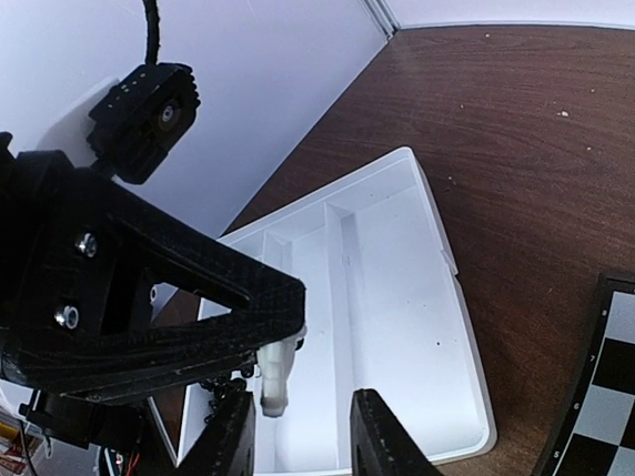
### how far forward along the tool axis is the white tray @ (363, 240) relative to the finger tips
26.6 cm

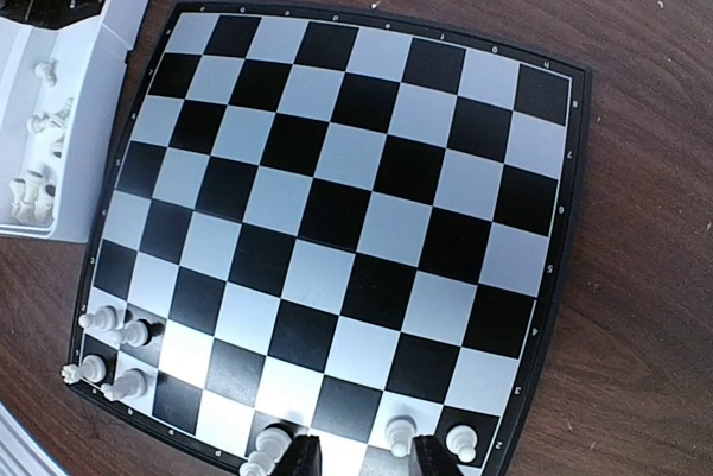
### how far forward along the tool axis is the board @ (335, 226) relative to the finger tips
12.7 cm

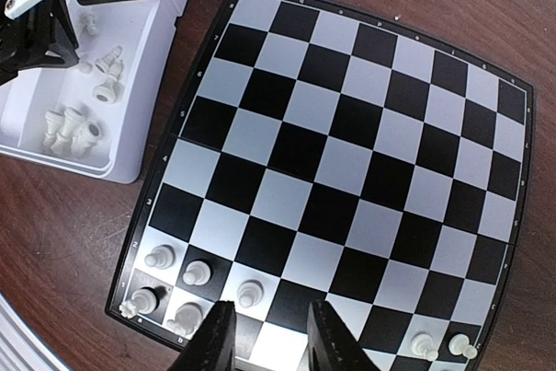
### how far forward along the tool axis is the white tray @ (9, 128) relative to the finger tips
16.1 cm

